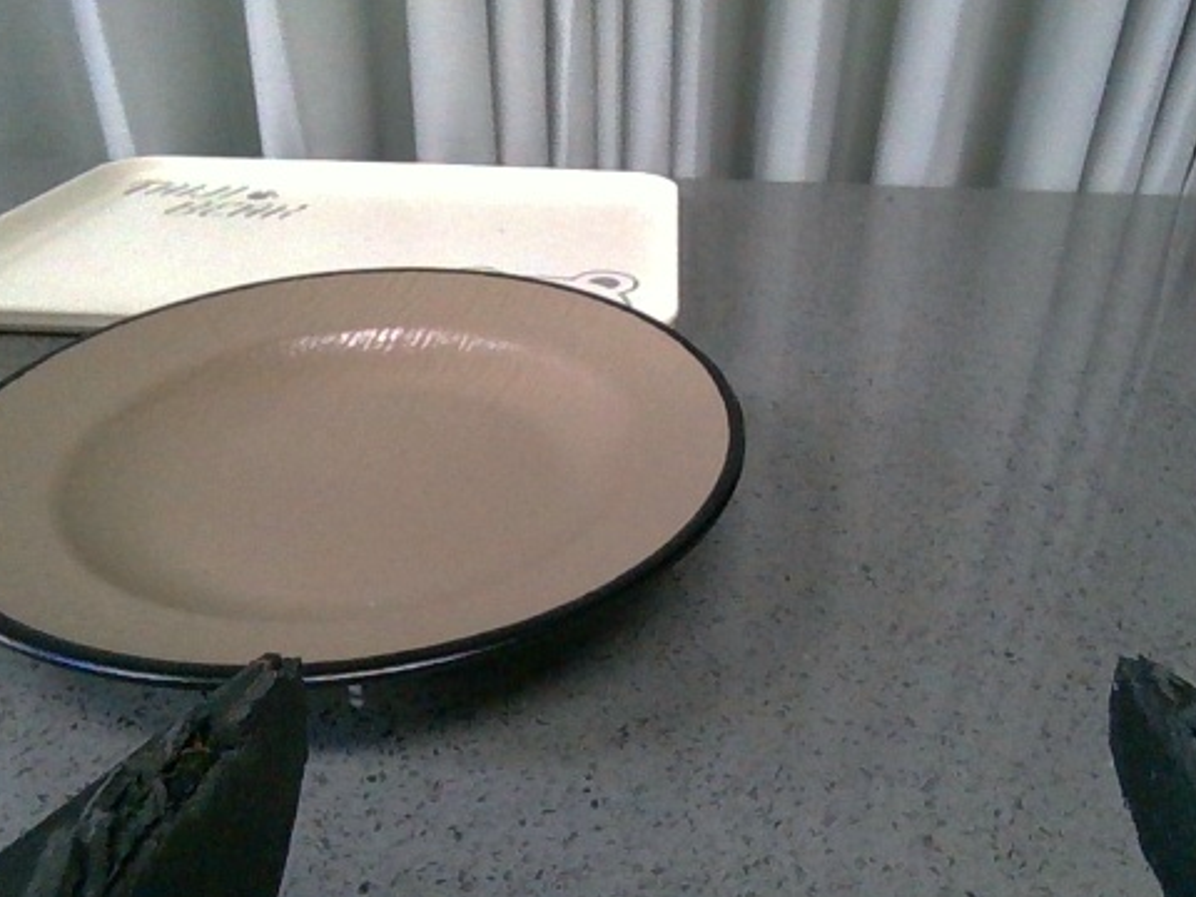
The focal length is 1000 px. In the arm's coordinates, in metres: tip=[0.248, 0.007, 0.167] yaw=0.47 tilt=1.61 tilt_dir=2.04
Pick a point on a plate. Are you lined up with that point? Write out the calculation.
Plate: pixel (310, 464)
Going straight down, the gripper lands: below the image
Error right in the image ≈ -0.106 m
Error up in the image ≈ 0.204 m
Image right, in the arm's axes = (cos(yaw), sin(yaw)) = (cos(0.47), sin(0.47)) = (0.892, 0.453)
Image up, in the arm's axes = (-sin(yaw), cos(yaw)) = (-0.453, 0.892)
Move = error right * image right + error up * image up = -0.106 * (0.892, 0.453) + 0.204 * (-0.453, 0.892) = (-0.187, 0.134) m
Goal = tip + move = (0.248, 0.007) + (-0.187, 0.134) = (0.061, 0.141) m
Length of the move = sqrt((-0.187)^2 + 0.134^2) = 0.230 m
Lined up (within 0.02 m)? 0.230 >= 0.02, so no
